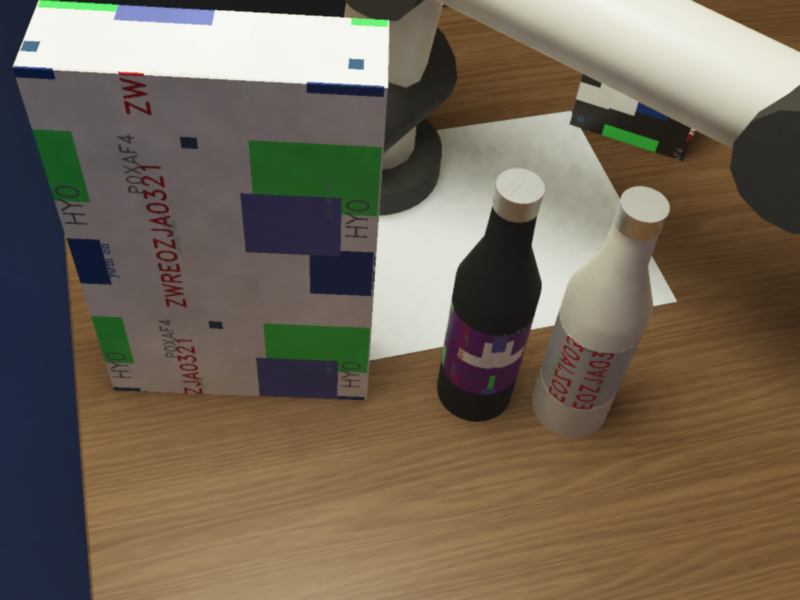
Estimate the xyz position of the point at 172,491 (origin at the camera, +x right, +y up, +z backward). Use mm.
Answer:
(-165, -139, -706)

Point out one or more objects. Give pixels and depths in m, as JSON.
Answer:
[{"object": "bottle", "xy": [601, 320], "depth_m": 0.643}]

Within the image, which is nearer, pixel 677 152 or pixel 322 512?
pixel 322 512

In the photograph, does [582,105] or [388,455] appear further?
[582,105]

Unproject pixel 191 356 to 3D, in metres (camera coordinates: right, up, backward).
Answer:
(-0.154, -0.042, -0.715)

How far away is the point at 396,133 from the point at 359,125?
10.87 inches

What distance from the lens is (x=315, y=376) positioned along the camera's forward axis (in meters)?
0.73

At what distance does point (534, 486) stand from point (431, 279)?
208mm

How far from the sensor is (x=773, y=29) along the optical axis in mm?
1098

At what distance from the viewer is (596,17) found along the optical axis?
0.65 metres

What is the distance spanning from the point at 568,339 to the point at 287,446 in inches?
8.93

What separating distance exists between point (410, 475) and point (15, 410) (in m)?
1.28

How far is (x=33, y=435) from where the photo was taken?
5.756ft

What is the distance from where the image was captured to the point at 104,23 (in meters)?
0.53

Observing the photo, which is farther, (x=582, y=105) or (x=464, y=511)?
(x=582, y=105)

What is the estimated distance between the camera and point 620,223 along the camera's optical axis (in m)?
0.59

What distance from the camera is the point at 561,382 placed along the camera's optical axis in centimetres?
70.9

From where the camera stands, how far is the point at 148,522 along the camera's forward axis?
0.69 m
